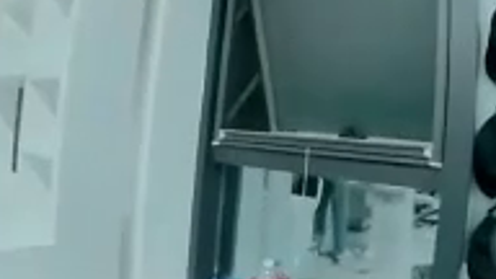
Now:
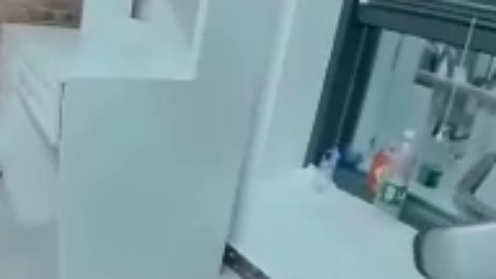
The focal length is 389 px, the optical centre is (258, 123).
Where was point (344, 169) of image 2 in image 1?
out of view
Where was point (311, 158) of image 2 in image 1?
out of view
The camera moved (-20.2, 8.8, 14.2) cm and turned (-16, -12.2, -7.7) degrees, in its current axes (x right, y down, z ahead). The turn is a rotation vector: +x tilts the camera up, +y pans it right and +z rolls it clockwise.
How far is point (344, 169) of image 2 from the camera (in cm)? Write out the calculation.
Match in image 1: out of view, so can't triangulate
Depth by eye ≈ 151.4 cm
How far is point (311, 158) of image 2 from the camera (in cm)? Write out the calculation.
Match in image 1: out of view, so can't triangulate
Depth by eye ≈ 150.0 cm
